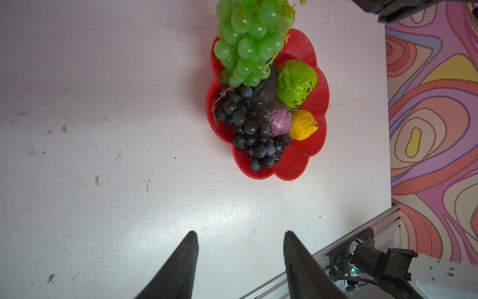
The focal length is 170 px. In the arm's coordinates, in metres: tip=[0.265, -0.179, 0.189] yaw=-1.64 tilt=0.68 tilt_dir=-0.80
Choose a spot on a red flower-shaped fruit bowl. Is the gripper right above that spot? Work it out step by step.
Red flower-shaped fruit bowl: at (305, 52)
Spot straight below the gripper: (181, 186)
Error right in the picture ≈ 0.210 m
Error up in the picture ≈ 0.221 m
Picture right, in the arm's axes = (cos(yaw), sin(yaw)) = (cos(-1.64), sin(-1.64)) = (-0.069, -0.998)
Picture up, in the arm's axes = (-sin(yaw), cos(yaw)) = (0.998, -0.069)
Move = error right × picture right + error up × picture up = 0.210 × (-0.069, -0.998) + 0.221 × (0.998, -0.069) = (0.206, -0.225) m
Goal = tip + move = (0.265, -0.179) + (0.206, -0.225) = (0.471, -0.404) m
Length of the move = √(0.206² + (-0.225)²) = 0.305 m
Lined up (within 0.02 m)? 0.305 ≥ 0.02, so no
